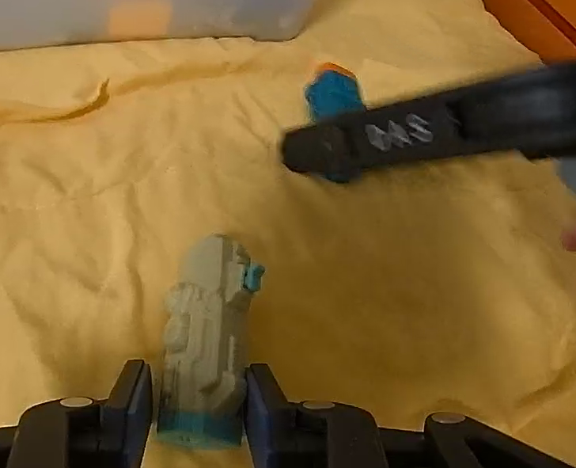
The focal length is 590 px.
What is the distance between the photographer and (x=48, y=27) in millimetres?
241

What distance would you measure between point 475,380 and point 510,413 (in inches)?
0.71

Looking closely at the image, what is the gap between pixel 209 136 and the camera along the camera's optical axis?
0.775 feet

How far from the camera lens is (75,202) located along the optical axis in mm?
192

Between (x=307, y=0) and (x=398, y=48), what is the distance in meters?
0.072

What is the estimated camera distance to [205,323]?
0.149 m

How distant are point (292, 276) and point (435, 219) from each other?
77 mm

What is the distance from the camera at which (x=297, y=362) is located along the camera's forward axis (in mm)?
181

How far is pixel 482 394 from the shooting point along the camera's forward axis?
0.193 metres

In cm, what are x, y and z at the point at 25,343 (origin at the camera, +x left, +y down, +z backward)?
(7.4, 3.1, -15.4)

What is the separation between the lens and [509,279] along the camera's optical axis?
0.236m

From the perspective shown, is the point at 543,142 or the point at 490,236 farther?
the point at 490,236

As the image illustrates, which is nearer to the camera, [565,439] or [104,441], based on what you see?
[104,441]

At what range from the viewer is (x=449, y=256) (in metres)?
0.234

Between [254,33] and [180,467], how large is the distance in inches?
9.15

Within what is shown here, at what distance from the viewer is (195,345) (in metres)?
0.144

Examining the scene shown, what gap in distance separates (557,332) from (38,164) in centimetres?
21.3

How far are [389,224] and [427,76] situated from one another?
12.3cm

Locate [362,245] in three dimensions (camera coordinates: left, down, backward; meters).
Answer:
(-0.028, 0.004, -0.223)

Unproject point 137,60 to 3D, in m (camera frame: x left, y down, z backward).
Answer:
(0.068, -0.081, -0.260)

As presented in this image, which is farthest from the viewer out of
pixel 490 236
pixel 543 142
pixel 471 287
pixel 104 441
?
pixel 490 236

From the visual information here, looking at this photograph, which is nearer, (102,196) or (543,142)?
(543,142)

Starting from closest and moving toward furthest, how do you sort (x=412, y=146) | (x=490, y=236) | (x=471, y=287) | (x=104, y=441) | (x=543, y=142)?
(x=104, y=441) < (x=543, y=142) < (x=412, y=146) < (x=471, y=287) < (x=490, y=236)
